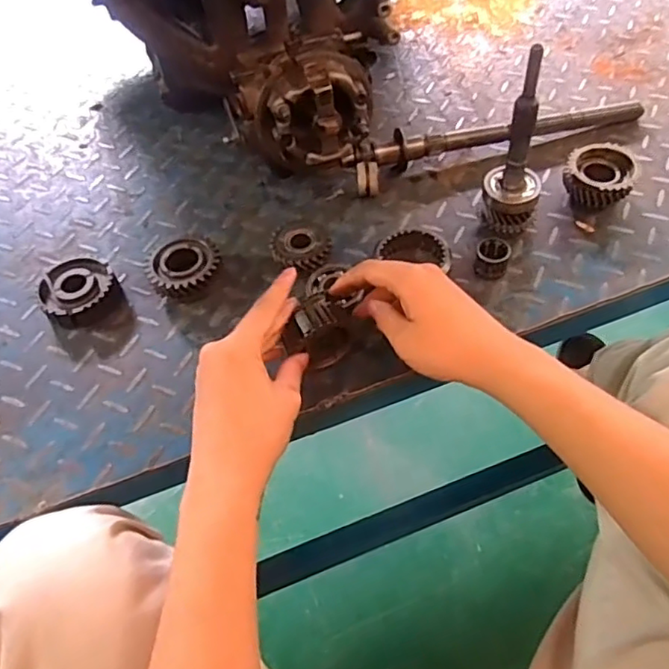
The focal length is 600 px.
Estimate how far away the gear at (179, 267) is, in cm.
55.0
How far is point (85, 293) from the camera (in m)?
0.540
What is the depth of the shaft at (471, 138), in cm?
62.7
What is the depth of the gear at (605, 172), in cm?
58.5
